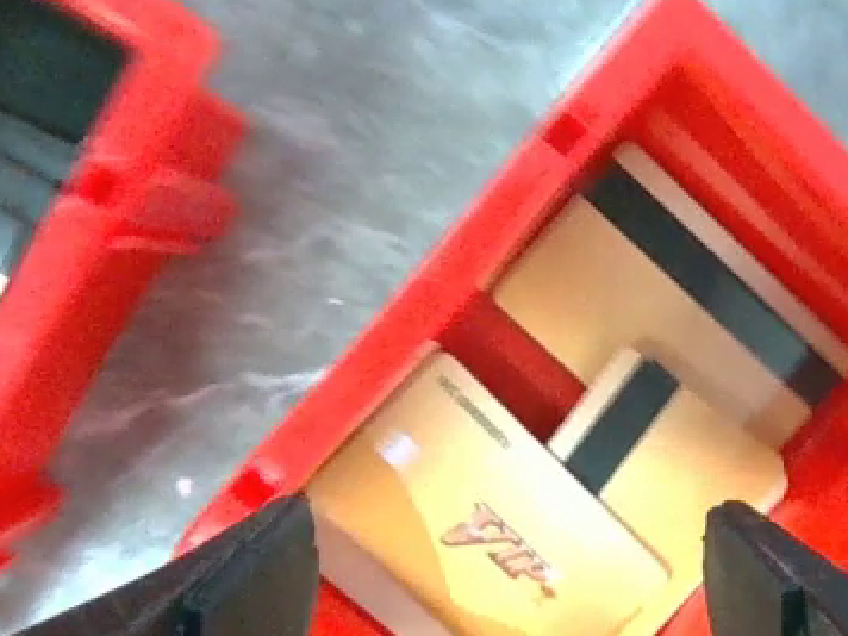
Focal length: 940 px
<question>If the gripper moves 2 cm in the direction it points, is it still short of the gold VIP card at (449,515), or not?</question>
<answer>yes</answer>
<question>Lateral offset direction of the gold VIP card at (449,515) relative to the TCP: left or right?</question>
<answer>left</answer>
